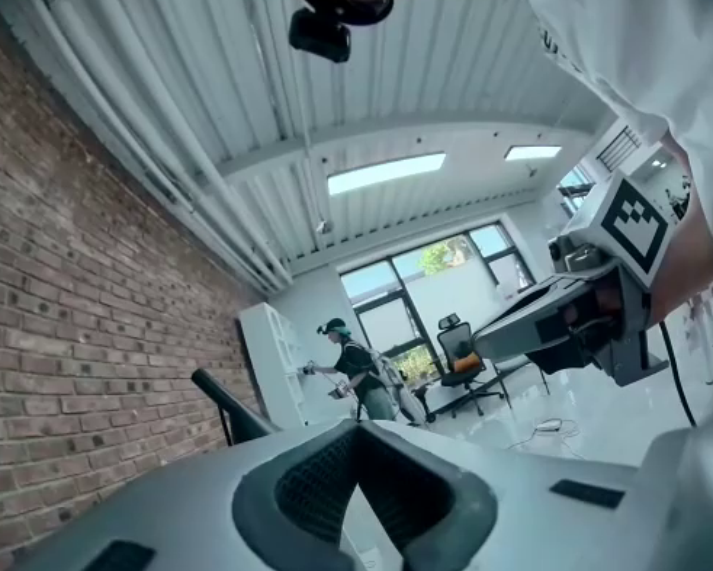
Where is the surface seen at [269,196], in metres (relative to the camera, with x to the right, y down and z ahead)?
(-0.903, -0.944, 2.165)

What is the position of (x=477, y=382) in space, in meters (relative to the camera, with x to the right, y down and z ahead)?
(1.710, 1.334, 2.665)

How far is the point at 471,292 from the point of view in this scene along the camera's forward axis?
364.0 cm

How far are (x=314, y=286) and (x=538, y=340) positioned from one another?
131.35 inches

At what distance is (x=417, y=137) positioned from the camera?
215.0 cm

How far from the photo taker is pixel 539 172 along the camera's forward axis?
3.439 metres

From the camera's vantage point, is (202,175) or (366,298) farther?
(366,298)

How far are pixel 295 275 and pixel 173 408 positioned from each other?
109.87 inches

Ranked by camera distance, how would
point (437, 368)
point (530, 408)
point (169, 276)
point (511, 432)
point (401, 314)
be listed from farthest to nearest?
point (401, 314), point (437, 368), point (530, 408), point (511, 432), point (169, 276)

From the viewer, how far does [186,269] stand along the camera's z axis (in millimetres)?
1329

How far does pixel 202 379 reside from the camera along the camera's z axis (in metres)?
0.468

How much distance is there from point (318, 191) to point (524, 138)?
308.4cm

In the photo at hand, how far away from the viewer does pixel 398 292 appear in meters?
3.631

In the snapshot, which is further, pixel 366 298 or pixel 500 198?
pixel 500 198

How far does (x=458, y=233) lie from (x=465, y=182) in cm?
109.1

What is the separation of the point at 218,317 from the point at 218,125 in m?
1.464

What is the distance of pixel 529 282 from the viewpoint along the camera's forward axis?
3776 mm

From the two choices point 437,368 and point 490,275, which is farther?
point 490,275

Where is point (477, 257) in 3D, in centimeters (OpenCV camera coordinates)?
(228.8, -56.4, 390.6)

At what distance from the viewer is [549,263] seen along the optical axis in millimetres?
3538

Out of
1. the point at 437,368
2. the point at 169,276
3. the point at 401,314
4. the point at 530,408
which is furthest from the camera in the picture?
the point at 401,314

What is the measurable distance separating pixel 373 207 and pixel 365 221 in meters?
0.321

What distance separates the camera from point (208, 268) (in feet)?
5.556
